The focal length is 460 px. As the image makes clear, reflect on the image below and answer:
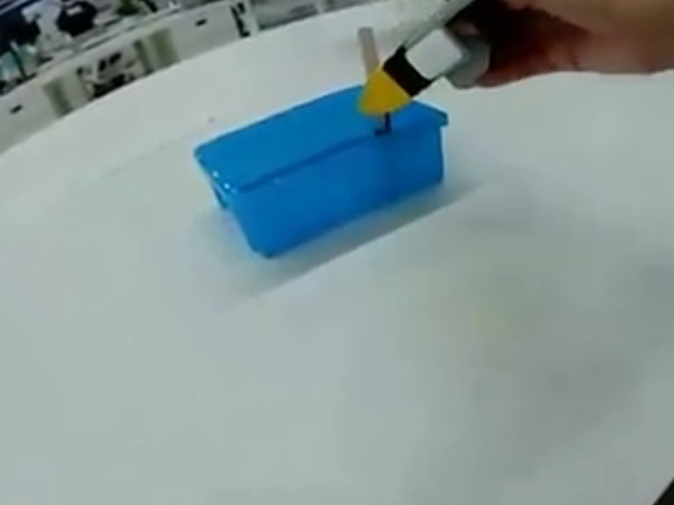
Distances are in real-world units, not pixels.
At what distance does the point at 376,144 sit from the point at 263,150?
116 mm

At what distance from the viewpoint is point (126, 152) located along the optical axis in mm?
547

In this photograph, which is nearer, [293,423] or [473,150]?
[293,423]

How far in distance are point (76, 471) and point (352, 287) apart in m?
0.187

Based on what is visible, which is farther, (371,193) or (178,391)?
(371,193)

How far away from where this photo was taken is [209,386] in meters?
0.226

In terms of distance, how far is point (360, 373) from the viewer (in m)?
0.219

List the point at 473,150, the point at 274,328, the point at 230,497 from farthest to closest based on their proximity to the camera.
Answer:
the point at 473,150
the point at 274,328
the point at 230,497

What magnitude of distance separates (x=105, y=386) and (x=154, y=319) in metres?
0.057

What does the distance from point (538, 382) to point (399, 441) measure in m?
0.073

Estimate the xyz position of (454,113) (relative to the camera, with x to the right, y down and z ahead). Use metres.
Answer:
(0.123, -0.143, 0.446)

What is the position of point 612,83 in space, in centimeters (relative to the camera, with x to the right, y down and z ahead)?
(36.2, -22.4, 48.5)

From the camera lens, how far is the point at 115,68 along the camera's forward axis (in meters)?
3.826

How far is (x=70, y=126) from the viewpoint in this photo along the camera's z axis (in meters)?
0.788

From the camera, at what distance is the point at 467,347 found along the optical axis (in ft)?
0.726

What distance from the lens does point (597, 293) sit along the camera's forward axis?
0.233 metres

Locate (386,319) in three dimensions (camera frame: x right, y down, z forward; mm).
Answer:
(27, 36, 244)

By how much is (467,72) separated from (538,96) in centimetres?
28.2

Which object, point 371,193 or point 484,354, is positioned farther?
point 371,193

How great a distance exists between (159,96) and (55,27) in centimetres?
488.7

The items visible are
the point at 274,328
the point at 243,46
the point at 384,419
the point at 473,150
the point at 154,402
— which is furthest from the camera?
the point at 243,46

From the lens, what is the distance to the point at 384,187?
0.323 metres

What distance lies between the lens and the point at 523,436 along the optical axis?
17.7cm
